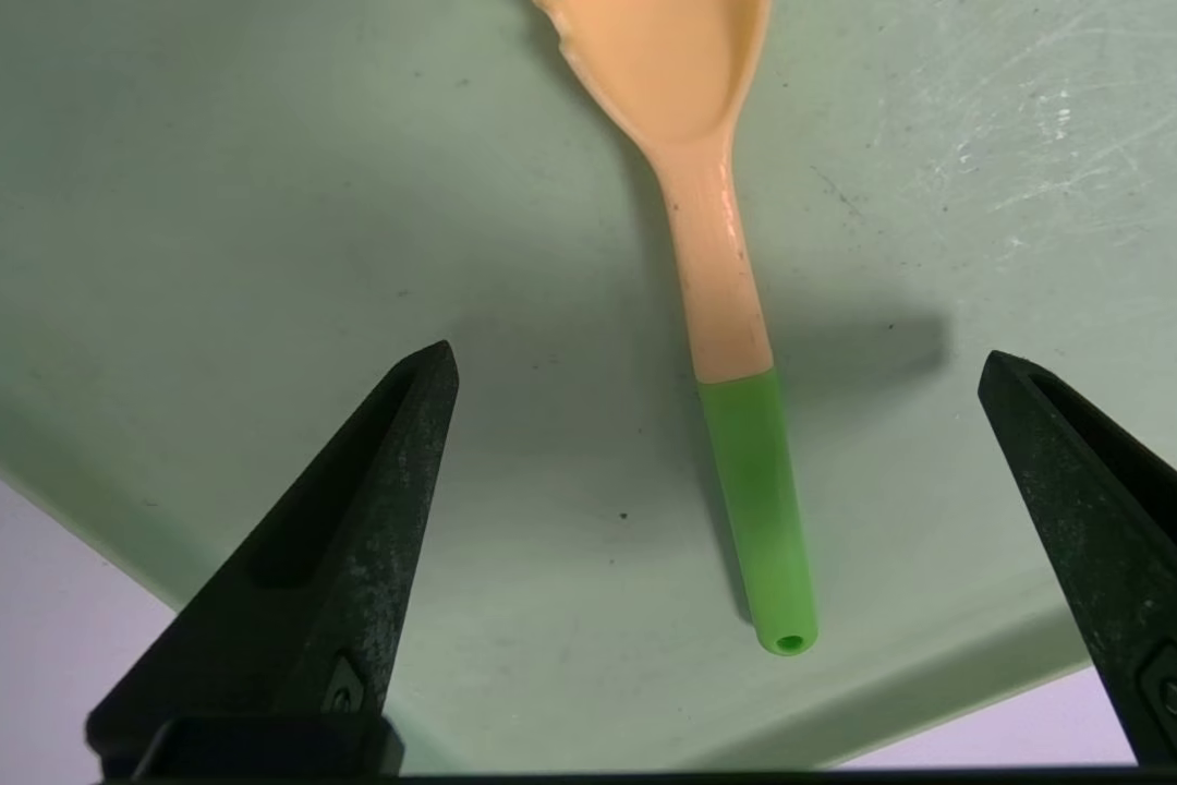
Question: Distance of the green plastic handle at [743, 412] from the lens (centimetres)? Tell me briefly.
Answer: Roughly 12.8 cm.

Question: What gripper opening do I need for the green plastic handle at [743, 412] (centimetres)? Tell me briefly.
Answer: roughly 1.4 cm

